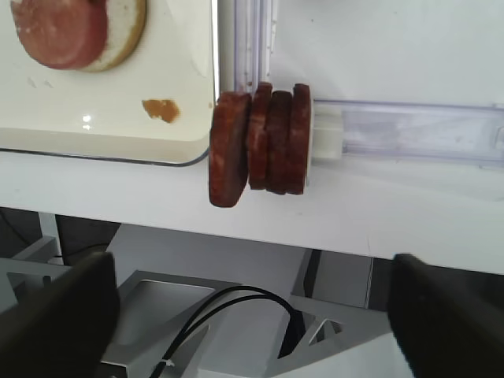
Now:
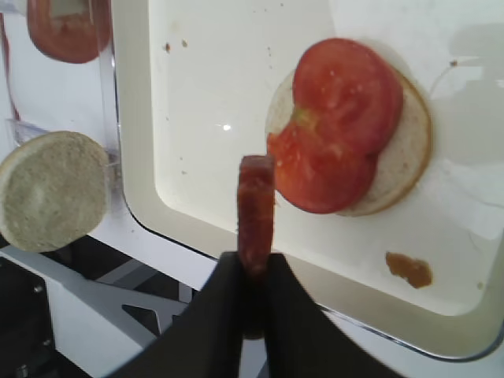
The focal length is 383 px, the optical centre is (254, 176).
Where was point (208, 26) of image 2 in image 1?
out of view
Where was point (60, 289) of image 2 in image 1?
out of view
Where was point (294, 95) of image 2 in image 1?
out of view
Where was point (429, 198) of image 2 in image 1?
[158, 40]
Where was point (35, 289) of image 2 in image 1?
out of view
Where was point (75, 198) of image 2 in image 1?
out of view
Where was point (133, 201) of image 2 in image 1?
out of view
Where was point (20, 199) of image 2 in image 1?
out of view
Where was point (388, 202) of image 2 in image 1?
[124, 46]
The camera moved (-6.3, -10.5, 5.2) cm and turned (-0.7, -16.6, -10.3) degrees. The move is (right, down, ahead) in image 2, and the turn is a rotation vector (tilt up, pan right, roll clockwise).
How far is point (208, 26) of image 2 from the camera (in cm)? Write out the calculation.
Same point in image 1: out of view, so can't triangulate
Estimated depth ≈ 24.0 cm
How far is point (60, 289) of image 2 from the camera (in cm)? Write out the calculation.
Same point in image 1: out of view, so can't triangulate
Estimated depth ≈ 39.5 cm
